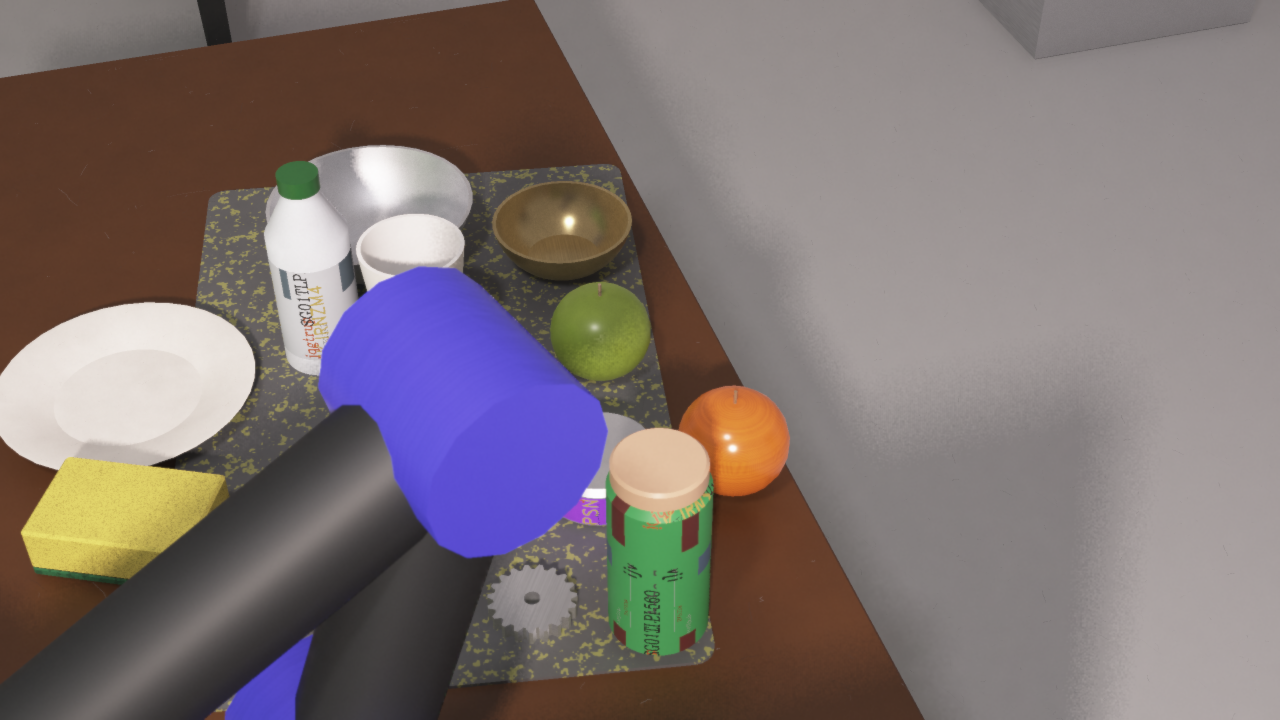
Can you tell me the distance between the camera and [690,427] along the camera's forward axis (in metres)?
1.145

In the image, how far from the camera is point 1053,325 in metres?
2.476

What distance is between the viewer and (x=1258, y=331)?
2.465m

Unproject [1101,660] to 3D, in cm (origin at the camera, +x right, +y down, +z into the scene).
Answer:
(55.0, 35.8, 200.1)

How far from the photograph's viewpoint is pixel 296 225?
3.909 ft

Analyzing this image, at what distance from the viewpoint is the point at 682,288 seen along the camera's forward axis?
1.354m

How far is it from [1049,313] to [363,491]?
195.7cm

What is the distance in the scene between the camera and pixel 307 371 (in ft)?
4.167

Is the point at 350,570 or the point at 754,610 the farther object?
the point at 754,610

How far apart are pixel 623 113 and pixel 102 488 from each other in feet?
6.218

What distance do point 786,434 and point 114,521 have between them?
1.481 ft

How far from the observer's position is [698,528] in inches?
39.22

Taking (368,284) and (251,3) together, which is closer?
(368,284)

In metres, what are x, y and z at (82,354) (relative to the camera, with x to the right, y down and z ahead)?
(-0.424, -0.004, 1.278)

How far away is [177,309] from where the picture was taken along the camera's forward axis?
4.280 ft

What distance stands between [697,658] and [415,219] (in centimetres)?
40.4

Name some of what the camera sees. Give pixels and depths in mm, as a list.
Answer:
- jar (659, 540): 989 mm
- plate (125, 385): 1256 mm

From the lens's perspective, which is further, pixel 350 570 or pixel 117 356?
pixel 117 356
